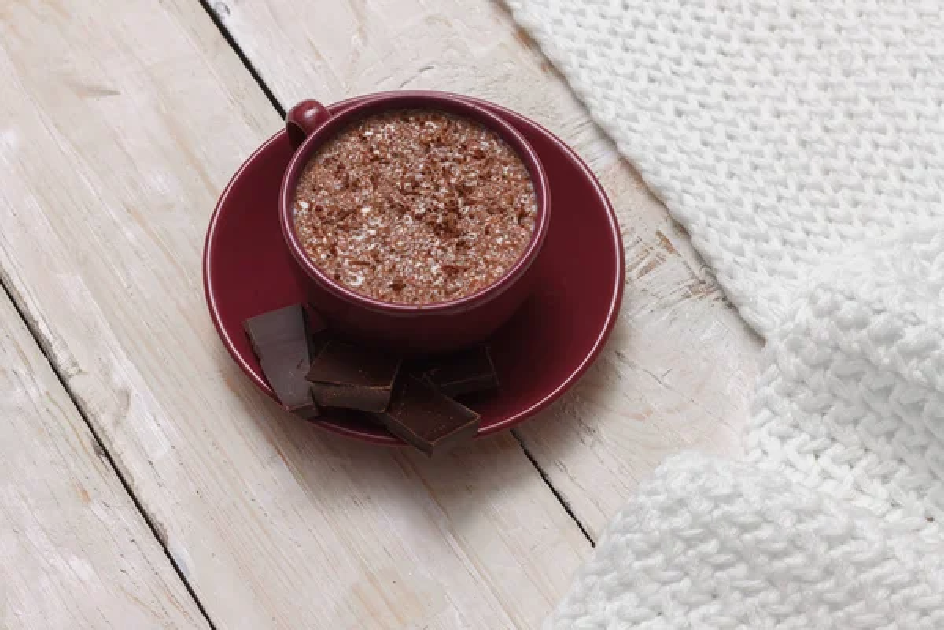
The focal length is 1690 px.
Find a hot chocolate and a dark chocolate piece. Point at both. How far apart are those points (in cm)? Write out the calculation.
Hot chocolate: at (414, 207), depth ~ 57.8 cm
Dark chocolate piece: at (285, 355), depth ~ 58.5 cm
Gap across the image ~ 6.8 cm
Depth gap = 58.5 - 57.8 = 0.7 cm
Straight-line distance = sqrt(gap across the image**2 + depth gap**2) = sqrt(6.8**2 + 0.7**2) = 6.8 cm
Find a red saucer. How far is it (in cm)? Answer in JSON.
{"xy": [515, 347], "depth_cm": 60.8}
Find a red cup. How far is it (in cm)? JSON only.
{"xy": [411, 315], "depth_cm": 55.8}
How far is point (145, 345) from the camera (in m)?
0.623
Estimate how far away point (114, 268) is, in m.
0.635
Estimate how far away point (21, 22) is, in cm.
67.2
